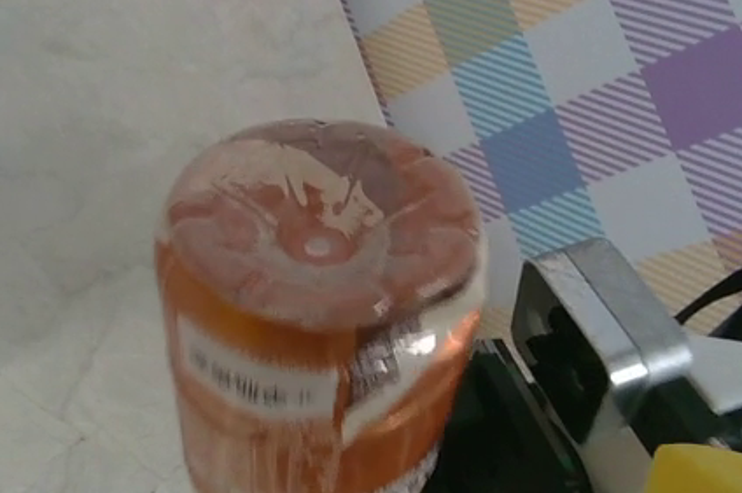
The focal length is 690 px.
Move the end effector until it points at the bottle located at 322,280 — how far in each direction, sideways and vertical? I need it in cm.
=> right: 0.4, up: 1.6
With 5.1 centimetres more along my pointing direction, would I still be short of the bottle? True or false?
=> false
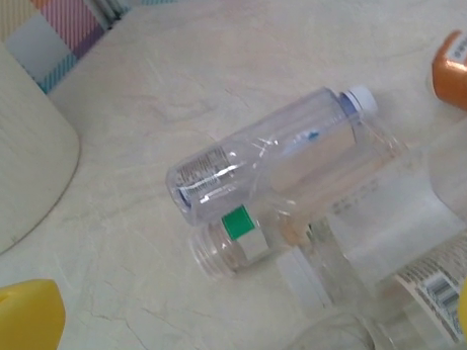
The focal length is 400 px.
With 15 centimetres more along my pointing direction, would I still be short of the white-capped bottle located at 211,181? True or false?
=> true
